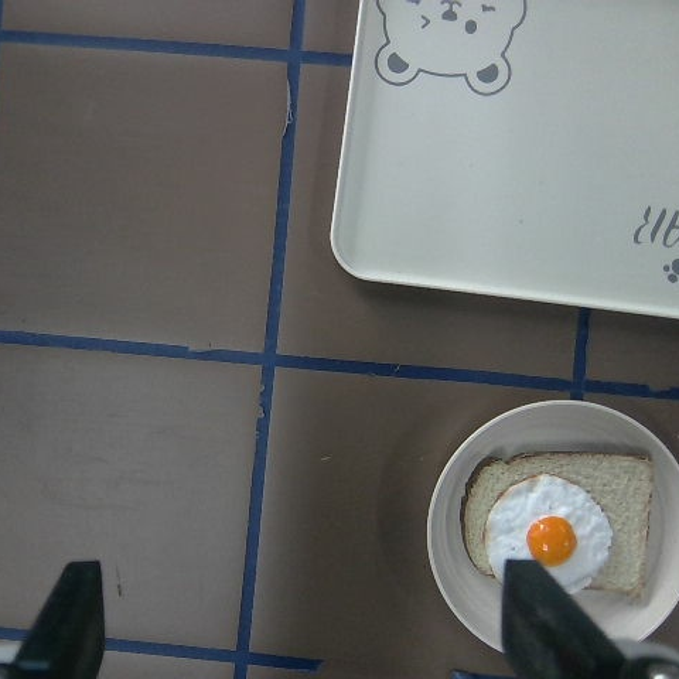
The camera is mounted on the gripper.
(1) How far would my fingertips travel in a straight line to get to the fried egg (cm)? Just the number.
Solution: 39.0
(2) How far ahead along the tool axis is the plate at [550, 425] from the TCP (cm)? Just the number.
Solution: 33.7
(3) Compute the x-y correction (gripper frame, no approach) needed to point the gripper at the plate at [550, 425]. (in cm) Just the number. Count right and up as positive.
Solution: (21.7, -4.4)
